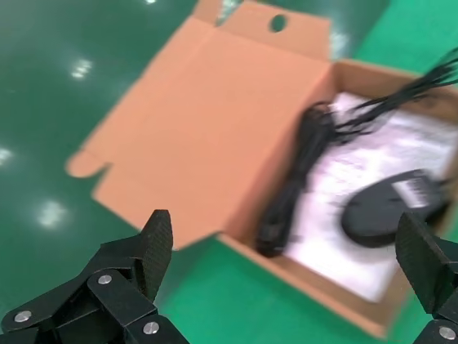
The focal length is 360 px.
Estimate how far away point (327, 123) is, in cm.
40.8
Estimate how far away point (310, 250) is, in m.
0.37
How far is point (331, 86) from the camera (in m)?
0.44
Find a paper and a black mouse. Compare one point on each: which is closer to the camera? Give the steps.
Paper: pixel (415, 140), depth ≈ 37.4 cm
Black mouse: pixel (406, 192), depth ≈ 33.9 cm
Compare the depths: 33.9 < 37.4
Closer to the camera: black mouse
